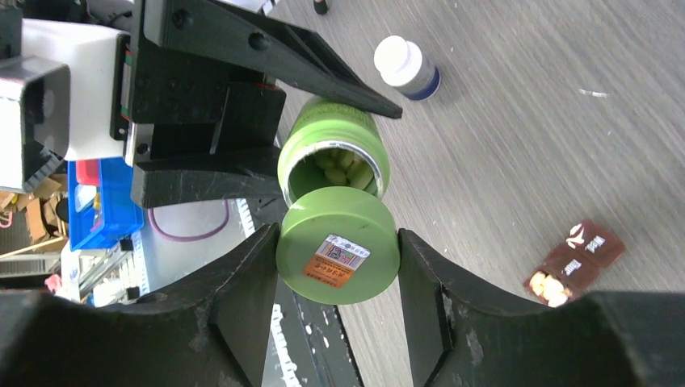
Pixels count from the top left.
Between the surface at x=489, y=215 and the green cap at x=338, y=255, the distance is twelve inches.
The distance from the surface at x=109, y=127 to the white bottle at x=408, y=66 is twelve inches.
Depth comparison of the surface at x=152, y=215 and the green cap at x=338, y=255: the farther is the surface at x=152, y=215.
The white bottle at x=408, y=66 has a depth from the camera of fifteen inches.
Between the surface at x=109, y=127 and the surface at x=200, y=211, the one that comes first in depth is the surface at x=109, y=127.
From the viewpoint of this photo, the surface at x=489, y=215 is fifteen inches away.
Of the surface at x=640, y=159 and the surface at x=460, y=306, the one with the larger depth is the surface at x=640, y=159.
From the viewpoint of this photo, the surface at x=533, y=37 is fifteen inches away.
